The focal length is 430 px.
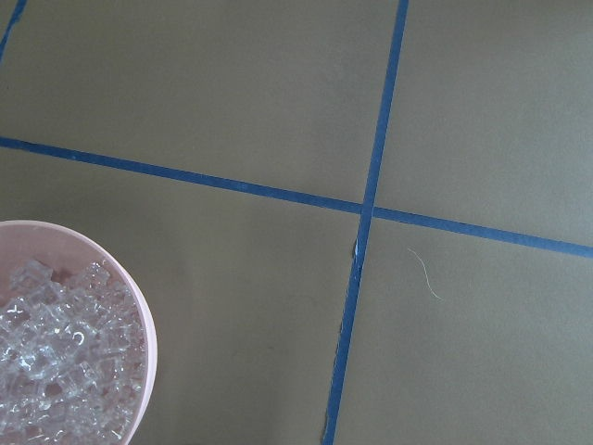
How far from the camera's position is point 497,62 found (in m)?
0.43

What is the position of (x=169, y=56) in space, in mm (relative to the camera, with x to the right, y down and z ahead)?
(-132, -170, 440)

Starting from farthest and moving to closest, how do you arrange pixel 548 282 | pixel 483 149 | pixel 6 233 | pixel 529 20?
pixel 529 20
pixel 483 149
pixel 548 282
pixel 6 233

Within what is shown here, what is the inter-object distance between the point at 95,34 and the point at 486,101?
0.41m

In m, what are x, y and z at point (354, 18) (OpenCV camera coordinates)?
(0.059, -0.212, 0.448)

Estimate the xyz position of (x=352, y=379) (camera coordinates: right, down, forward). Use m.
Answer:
(0.048, 0.137, 0.372)

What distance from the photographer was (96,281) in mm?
353

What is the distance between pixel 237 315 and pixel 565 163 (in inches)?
13.50

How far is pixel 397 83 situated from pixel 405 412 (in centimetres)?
30.8

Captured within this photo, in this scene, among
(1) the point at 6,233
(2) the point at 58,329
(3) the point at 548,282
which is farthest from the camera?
(3) the point at 548,282

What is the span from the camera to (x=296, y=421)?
14.36 inches

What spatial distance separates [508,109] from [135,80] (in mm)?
375

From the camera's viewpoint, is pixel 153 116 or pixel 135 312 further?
pixel 153 116

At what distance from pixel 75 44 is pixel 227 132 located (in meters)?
0.19

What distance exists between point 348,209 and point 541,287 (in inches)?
7.36

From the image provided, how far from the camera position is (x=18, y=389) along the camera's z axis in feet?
1.08

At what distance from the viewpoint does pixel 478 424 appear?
36.3 cm

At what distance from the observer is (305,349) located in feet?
1.24

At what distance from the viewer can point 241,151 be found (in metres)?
0.42

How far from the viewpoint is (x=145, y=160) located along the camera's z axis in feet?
1.37

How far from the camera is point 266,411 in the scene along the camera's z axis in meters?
0.37

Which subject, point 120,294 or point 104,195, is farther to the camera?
point 104,195
